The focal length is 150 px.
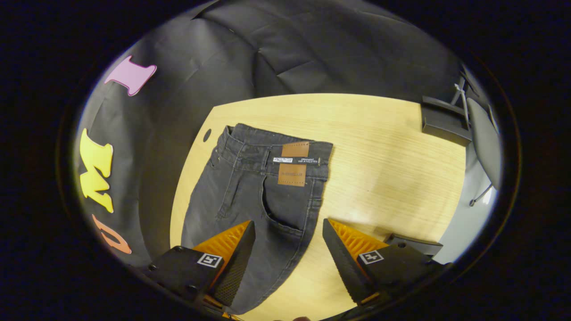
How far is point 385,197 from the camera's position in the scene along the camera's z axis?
122 mm

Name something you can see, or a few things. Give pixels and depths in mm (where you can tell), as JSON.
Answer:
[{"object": "dark box", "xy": [444, 122]}, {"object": "table", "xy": [392, 160], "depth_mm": 129}, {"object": "waist", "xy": [276, 151], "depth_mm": 216}, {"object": "grey chair", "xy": [484, 138]}]

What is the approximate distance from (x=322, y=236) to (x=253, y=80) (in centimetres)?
74.0

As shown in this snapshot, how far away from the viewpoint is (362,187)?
0.461 ft

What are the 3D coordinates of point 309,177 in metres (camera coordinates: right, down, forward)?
(0.029, 0.018, 0.175)

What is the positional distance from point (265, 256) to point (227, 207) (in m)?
0.122

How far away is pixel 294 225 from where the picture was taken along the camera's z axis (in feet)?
0.542

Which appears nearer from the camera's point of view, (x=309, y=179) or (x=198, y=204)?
(x=309, y=179)

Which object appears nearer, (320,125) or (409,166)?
(409,166)

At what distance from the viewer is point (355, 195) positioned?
14.2cm

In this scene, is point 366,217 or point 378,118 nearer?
point 366,217

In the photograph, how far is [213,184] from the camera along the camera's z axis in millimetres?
288

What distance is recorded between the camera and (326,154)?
0.172m

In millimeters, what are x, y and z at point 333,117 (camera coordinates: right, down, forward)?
(68, -75, 187)

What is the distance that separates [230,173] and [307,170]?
0.156 metres

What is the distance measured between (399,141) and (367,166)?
55 mm

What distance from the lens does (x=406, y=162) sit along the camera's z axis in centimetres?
11.8

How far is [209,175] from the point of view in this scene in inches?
12.31
